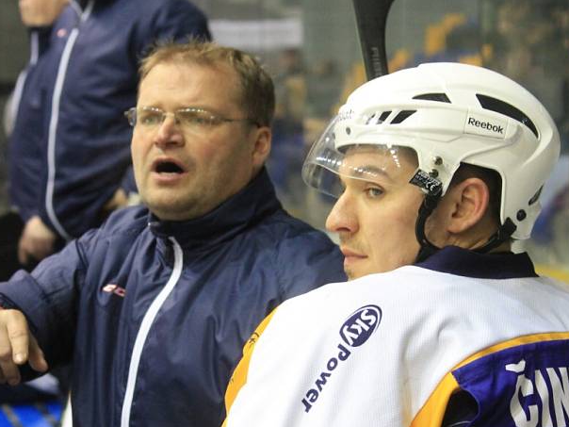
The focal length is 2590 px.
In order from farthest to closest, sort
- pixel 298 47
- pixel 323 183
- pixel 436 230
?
pixel 298 47, pixel 323 183, pixel 436 230

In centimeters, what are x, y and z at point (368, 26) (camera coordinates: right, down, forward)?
(15, -34, 471)

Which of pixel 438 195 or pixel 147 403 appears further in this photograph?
pixel 147 403

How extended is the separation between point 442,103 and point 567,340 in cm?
43

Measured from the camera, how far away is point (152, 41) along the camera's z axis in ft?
24.2

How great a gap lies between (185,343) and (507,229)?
3.74 ft

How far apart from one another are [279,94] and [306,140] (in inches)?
28.5

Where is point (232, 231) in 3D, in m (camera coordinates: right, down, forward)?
(-0.09, 0.03, 4.69)

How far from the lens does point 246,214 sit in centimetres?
473

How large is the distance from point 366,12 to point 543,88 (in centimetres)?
443

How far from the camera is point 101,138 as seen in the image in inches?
299

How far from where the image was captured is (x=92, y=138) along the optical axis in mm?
7616

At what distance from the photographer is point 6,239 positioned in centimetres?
817

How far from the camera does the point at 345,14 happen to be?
42.2ft

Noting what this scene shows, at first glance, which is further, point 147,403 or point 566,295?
point 147,403

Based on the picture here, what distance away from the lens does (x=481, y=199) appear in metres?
3.41

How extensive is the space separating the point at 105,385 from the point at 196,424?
1.20 feet

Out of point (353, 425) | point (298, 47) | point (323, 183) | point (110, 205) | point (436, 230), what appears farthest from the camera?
point (298, 47)

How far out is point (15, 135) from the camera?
8906 mm

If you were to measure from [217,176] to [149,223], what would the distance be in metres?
0.15

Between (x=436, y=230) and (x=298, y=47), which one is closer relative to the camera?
(x=436, y=230)

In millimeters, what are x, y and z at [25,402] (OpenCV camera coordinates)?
(-1013, 742, 10151)

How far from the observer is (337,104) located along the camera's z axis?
1249 centimetres
